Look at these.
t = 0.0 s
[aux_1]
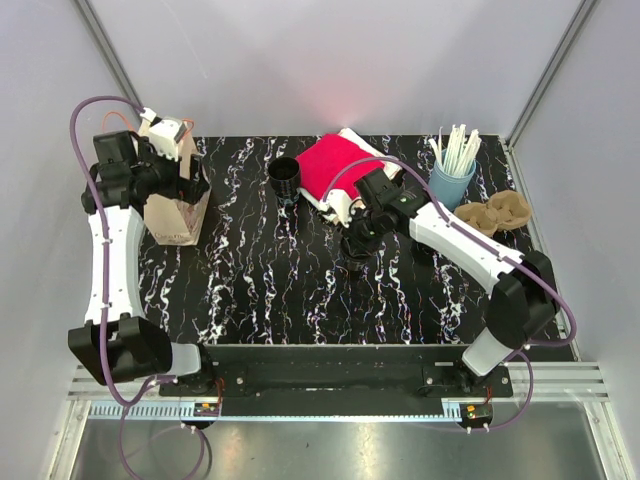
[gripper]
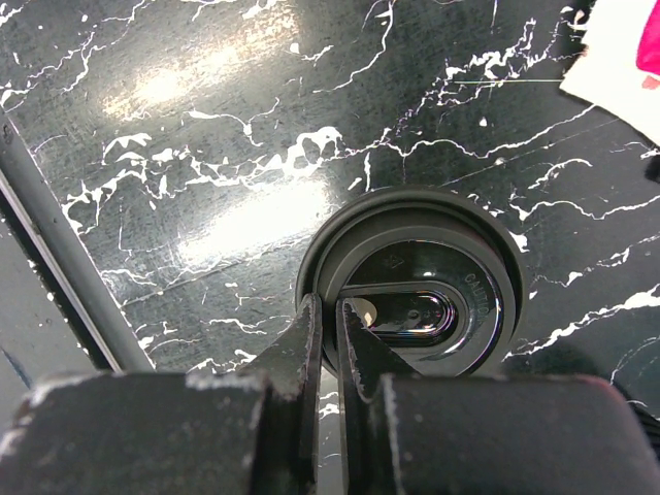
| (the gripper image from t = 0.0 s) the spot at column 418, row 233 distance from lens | 13.6 cm. |
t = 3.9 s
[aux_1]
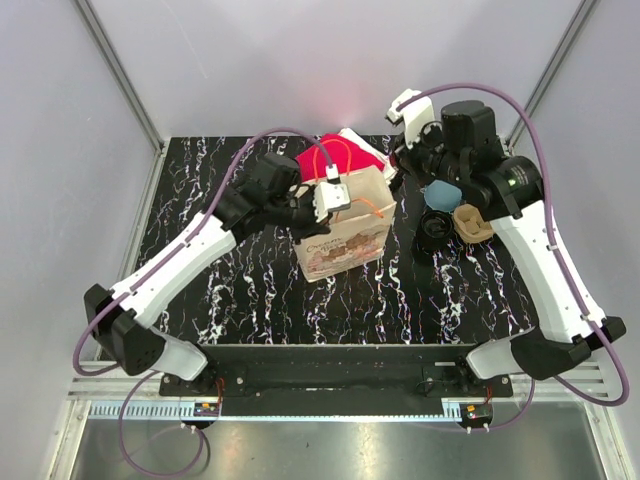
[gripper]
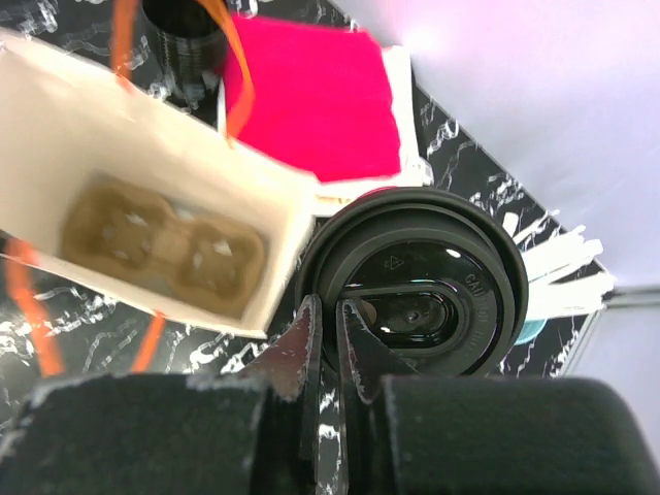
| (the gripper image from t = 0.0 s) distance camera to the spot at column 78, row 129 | 26.9 cm. |
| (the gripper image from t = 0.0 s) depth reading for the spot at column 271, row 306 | 29.6 cm. |
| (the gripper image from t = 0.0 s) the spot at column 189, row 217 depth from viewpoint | 28.2 cm. |
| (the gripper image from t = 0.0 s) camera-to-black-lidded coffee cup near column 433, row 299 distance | 14.6 cm. |
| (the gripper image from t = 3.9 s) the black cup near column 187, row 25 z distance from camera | 46.6 cm. |
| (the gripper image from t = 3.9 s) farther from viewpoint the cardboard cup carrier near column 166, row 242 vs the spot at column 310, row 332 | The cardboard cup carrier near column 166, row 242. |
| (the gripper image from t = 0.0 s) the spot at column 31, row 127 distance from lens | 27.1 cm. |
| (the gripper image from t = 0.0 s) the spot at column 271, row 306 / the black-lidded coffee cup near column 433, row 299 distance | 17.3 cm. |
